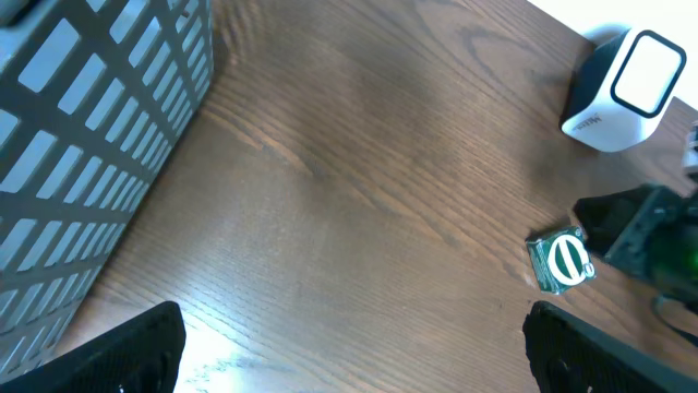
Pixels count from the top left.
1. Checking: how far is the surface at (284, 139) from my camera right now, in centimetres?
I'd say 37.6 cm.
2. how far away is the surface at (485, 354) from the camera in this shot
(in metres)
0.389 m or so.
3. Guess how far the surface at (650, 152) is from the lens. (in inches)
Estimated at 18.9 in.
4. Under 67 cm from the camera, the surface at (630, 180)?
yep
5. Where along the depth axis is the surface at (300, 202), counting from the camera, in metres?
It's roughly 0.370 m from the lens.
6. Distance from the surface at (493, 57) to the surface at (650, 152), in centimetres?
About 26.0 cm.
